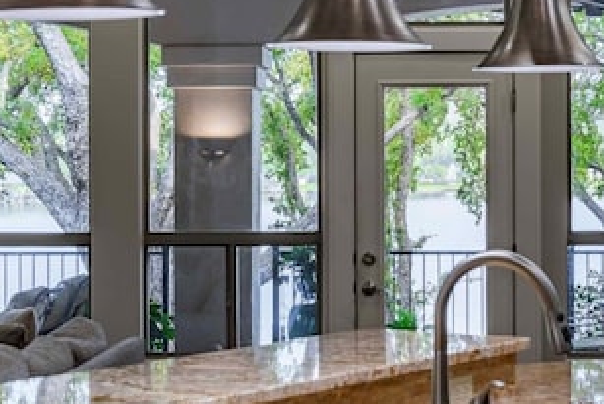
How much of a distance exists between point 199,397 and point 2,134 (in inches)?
220

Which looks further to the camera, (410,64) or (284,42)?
(410,64)

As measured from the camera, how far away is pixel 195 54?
8200 mm

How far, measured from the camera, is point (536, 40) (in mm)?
3659

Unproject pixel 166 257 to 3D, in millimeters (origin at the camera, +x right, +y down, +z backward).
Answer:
(-733, 298, -8255)

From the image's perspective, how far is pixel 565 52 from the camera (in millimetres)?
3646

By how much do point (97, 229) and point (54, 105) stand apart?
72 cm

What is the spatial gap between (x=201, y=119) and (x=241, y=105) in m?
0.22

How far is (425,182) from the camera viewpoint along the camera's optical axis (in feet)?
26.7

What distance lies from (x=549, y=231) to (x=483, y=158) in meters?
0.52

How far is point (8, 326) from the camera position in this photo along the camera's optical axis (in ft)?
20.5

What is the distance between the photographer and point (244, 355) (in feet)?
11.8

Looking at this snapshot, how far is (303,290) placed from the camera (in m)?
8.23

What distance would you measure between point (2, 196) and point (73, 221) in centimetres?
41

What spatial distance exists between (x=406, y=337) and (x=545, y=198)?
4.24 meters

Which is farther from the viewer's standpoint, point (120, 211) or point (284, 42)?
point (120, 211)

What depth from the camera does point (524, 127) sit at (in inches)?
315

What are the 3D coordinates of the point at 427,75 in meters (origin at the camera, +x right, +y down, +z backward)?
(0.67, -0.67, -8.09)

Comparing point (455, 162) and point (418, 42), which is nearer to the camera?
point (418, 42)

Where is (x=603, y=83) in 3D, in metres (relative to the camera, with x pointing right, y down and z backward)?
(1.61, -0.63, -8.11)

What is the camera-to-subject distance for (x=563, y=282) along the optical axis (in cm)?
806
